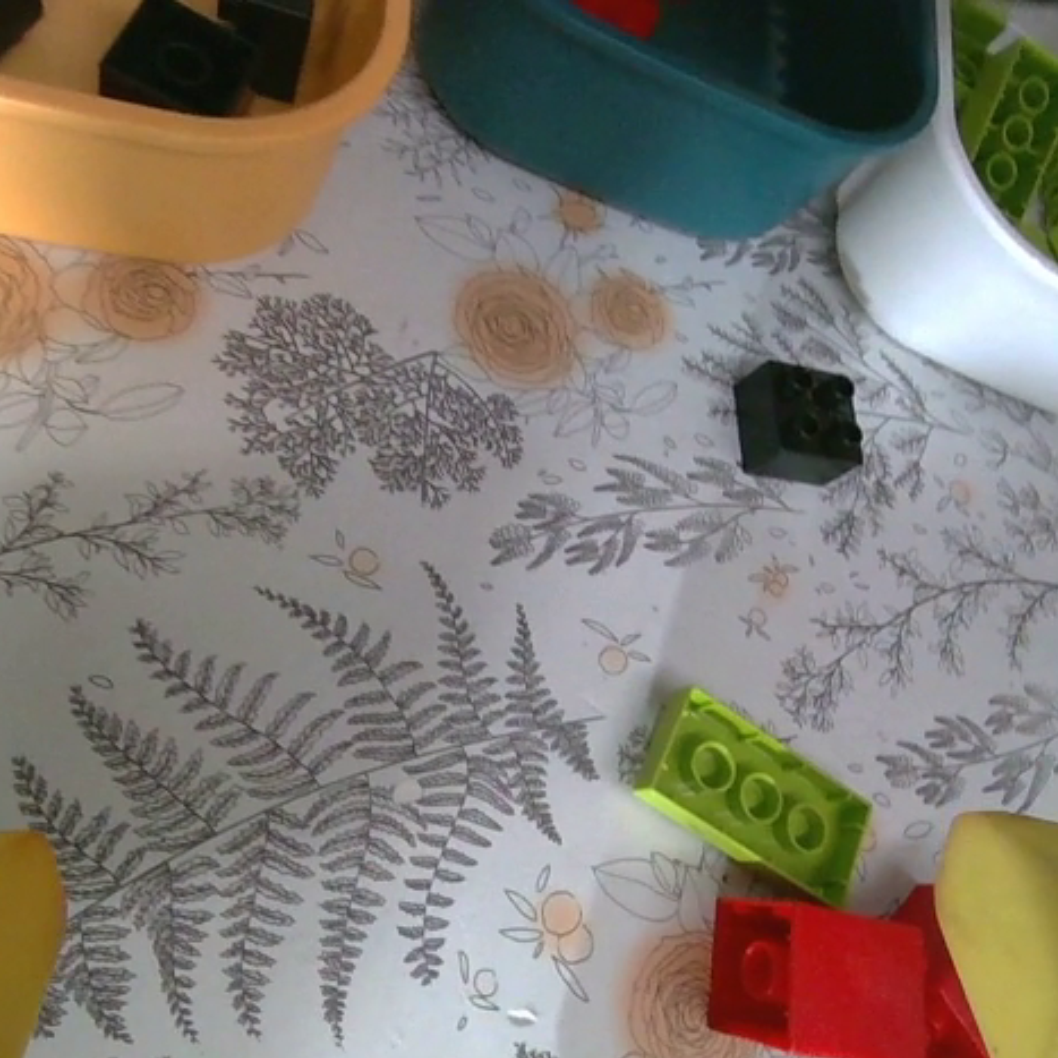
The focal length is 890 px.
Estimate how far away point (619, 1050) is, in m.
0.209
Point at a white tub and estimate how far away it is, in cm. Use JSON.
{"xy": [984, 309], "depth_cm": 28.7}
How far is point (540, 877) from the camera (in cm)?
21.6
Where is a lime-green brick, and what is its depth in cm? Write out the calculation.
Location: (751, 794)
Opposite edges: (651, 731), (855, 862)
Apparent span = sqrt((855 - 651)^2 + (862 - 731)^2) = 242 px
True span ≈ 6.6 cm
Depth = focal length * true span / apparent span = 890 * 6.6 / 242 = 24.3 cm
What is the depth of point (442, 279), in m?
0.263
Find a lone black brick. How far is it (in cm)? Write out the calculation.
Location: (794, 417)
Opposite edges: (735, 422), (857, 422)
Apparent span = 857 - 735 = 122 px
True span ≈ 3.7 cm
Depth = focal length * true span / apparent span = 890 * 3.7 / 122 = 27.0 cm
